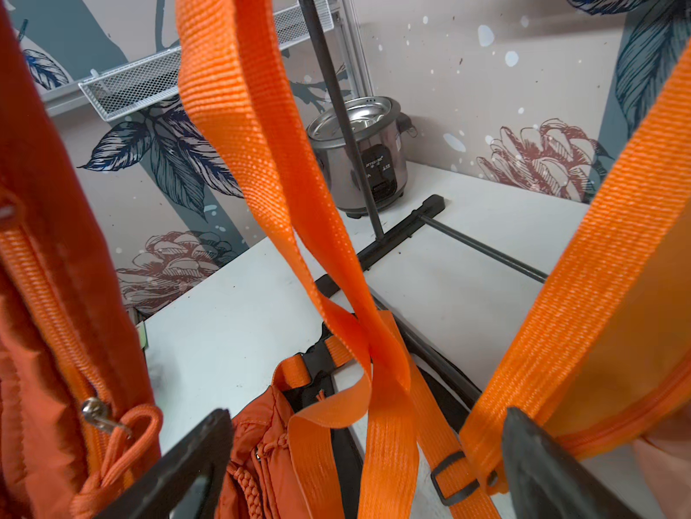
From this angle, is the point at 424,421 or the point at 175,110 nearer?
the point at 424,421

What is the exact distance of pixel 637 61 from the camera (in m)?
0.360

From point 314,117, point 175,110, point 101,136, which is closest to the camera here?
point 101,136

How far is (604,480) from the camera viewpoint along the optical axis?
240 millimetres

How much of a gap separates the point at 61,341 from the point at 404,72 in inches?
29.48

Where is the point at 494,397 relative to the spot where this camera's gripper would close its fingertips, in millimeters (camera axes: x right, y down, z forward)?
(76, 22, 62)

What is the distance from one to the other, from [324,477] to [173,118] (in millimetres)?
644

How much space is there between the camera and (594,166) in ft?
1.507

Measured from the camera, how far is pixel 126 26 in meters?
0.523

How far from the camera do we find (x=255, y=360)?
1.526ft

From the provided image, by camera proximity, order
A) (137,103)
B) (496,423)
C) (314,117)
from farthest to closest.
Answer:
(314,117)
(137,103)
(496,423)

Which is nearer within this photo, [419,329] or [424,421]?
[424,421]

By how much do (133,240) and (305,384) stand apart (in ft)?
1.663

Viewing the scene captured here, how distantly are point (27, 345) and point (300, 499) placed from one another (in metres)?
0.259

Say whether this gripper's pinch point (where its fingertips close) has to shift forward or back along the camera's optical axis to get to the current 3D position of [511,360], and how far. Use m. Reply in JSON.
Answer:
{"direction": "forward", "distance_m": 0.048}

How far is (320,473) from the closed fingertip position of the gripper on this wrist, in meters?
0.244

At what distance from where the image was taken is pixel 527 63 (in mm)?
464

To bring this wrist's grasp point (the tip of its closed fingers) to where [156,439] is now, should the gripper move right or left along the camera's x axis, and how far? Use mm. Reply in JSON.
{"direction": "left", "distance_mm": 87}

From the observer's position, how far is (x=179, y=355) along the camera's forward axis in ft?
1.740

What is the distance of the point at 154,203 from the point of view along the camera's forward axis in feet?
2.097

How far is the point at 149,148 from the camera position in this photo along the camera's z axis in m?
0.600

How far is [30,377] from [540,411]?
215mm

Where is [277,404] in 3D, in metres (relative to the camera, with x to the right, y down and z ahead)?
(-0.081, 0.162, 0.358)

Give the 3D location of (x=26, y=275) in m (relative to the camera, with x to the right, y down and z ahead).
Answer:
(-0.095, 0.005, 0.094)

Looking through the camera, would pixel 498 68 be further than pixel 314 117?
No

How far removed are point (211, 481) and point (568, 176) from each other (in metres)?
0.639

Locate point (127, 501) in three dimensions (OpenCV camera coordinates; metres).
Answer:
(-0.045, 0.047, 0.065)
